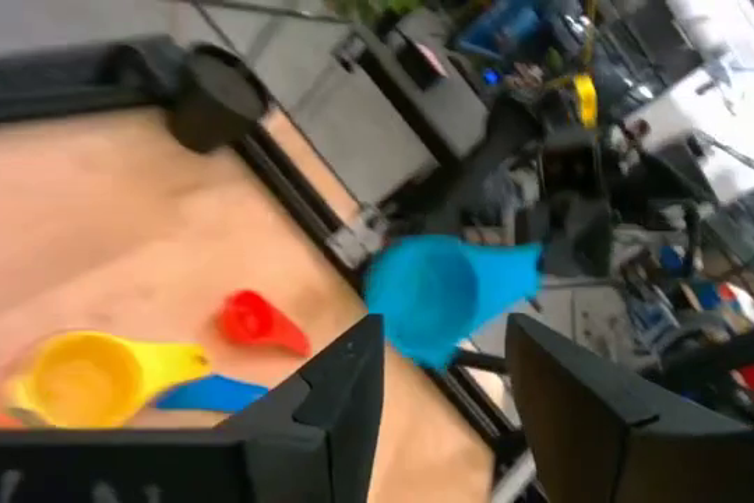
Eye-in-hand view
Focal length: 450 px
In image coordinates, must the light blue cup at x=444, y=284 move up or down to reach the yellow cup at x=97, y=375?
down
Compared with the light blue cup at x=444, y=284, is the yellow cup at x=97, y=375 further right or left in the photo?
left
